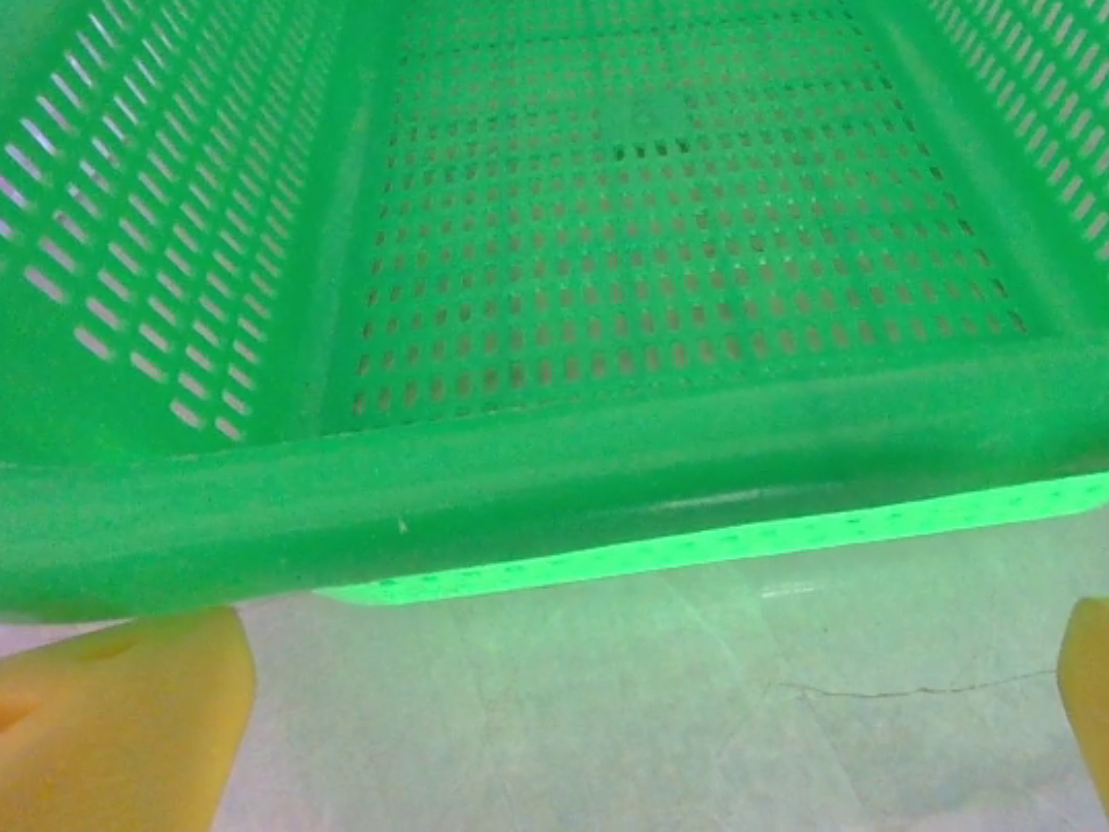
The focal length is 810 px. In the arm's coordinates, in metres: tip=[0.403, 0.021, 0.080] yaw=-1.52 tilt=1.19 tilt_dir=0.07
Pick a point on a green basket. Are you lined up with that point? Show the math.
Green basket: at (608, 440)
Going straight down, the gripper lands at: (653, 645)
Offset right in the picture ≈ -0.003 m
Offset up in the picture ≈ 0.007 m
Picture right, in the arm's axes = (cos(yaw), sin(yaw)) = (cos(-1.52), sin(-1.52)) = (0.051, -0.999)
Picture up, in the arm's axes = (-sin(yaw), cos(yaw)) = (0.999, 0.051)
Move = offset right × picture right + offset up × picture up = -0.003 × (0.051, -0.999) + 0.007 × (0.999, 0.051) = (0.007, 0.003) m
Goal = tip + move = (0.403, 0.021) + (0.007, 0.003) = (0.410, 0.024) m
Length of the move = √(0.007² + 0.003²) = 0.008 m
Lined up (within 0.02 m)? 0.008 < 0.02, so yes
